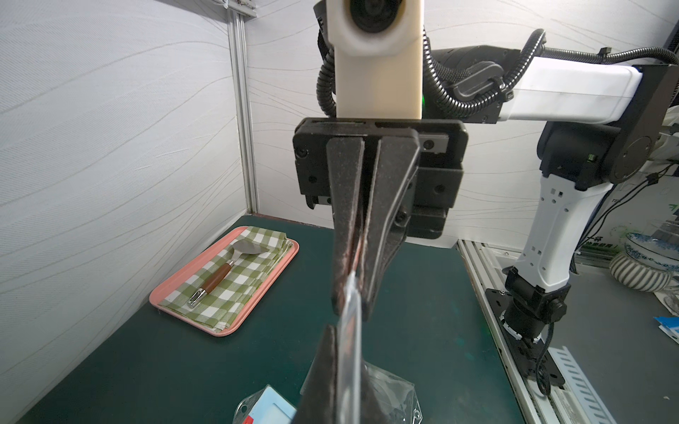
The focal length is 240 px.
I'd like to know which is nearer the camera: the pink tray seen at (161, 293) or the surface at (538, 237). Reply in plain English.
The surface at (538, 237) sits closer.
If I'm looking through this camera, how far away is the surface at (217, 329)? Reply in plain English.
About 17.8 in.
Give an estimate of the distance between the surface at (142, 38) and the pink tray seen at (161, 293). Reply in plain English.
18.4 in or so.
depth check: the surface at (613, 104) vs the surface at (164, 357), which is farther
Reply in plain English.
I'd go with the surface at (164, 357).
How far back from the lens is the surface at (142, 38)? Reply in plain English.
Depth: 17.0 in.
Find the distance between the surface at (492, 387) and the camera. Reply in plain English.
Maybe 16.0 in.
